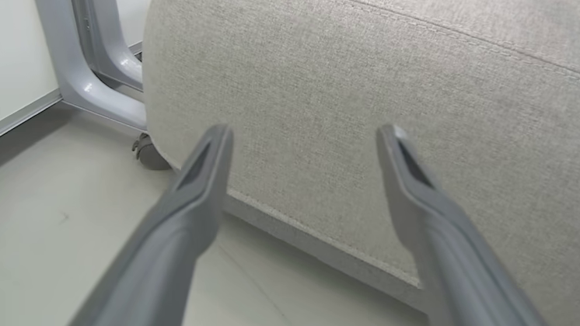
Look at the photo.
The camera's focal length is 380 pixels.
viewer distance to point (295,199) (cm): 35.1
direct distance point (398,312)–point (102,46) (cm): 55.1
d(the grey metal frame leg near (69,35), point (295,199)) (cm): 40.1
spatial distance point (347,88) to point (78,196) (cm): 41.4
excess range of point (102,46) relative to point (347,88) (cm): 31.5
